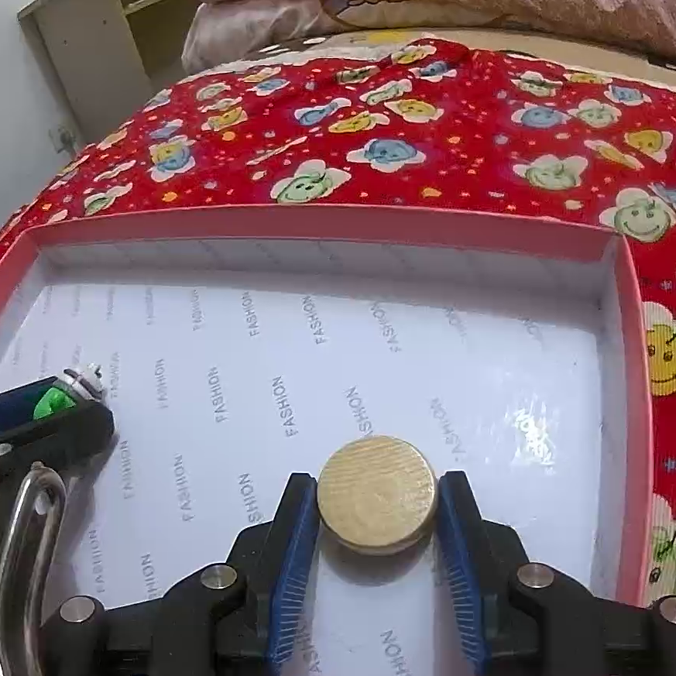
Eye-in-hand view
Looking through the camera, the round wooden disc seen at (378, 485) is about 116 mm away.
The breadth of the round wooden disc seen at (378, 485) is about 29 mm.
